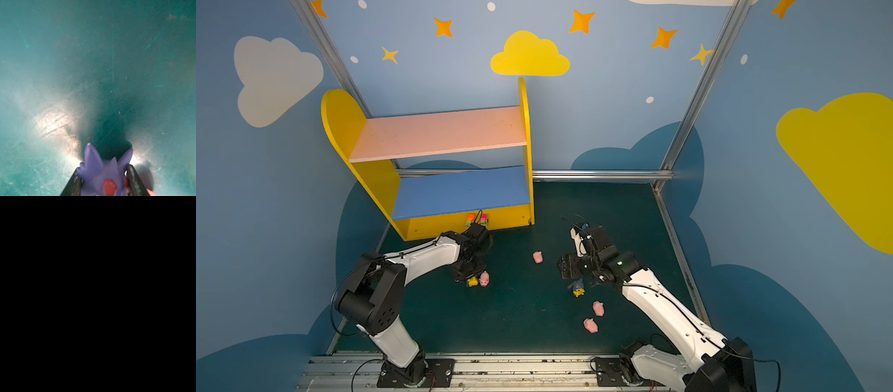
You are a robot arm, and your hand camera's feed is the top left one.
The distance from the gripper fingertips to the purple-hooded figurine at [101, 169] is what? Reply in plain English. The purple-hooded figurine at [101, 169] sits 1 cm from the gripper's fingertips.
